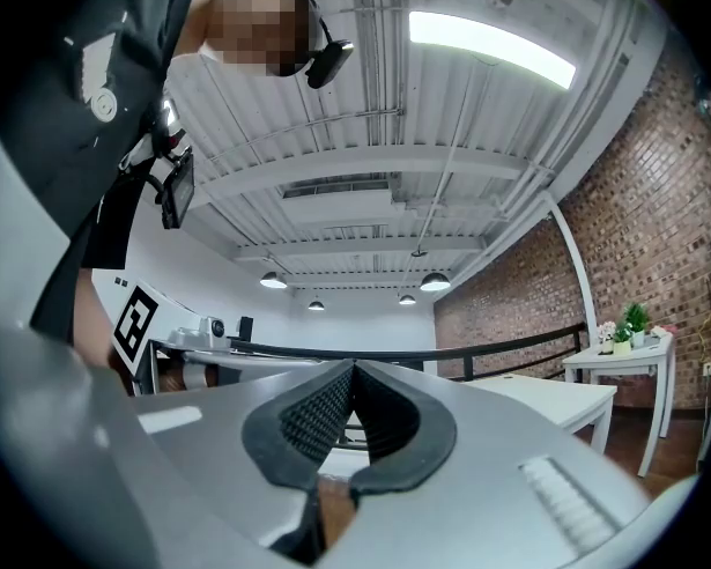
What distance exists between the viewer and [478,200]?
80.75 inches

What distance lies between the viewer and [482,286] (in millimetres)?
3155

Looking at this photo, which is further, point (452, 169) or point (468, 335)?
point (468, 335)

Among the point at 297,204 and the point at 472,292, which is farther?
the point at 472,292

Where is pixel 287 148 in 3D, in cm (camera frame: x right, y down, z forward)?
(-78.1, -153.8, 160.1)

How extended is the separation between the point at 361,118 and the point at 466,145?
119.3cm

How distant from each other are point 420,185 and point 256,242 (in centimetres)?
351.2

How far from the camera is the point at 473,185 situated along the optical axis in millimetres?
1921

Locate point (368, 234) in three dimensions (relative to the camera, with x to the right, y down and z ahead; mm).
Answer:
(243, -963, 3255)

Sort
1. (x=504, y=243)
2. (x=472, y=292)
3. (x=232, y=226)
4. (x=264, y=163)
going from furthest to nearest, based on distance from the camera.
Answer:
(x=472, y=292) → (x=232, y=226) → (x=504, y=243) → (x=264, y=163)

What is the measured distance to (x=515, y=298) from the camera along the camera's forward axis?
86.61 inches

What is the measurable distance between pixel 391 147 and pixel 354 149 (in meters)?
0.397

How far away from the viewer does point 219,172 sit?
5.844ft

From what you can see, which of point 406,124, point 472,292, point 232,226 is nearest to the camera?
point 406,124

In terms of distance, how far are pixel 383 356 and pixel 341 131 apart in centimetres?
215.2

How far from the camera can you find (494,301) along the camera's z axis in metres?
2.765

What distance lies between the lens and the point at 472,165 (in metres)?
1.396

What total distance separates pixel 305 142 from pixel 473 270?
3905 millimetres

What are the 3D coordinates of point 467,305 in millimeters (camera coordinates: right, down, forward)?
(2693, 534, 3783)

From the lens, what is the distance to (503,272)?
248.2cm

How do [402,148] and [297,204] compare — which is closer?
[402,148]

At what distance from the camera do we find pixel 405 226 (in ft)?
9.671

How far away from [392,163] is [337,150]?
0.642 meters
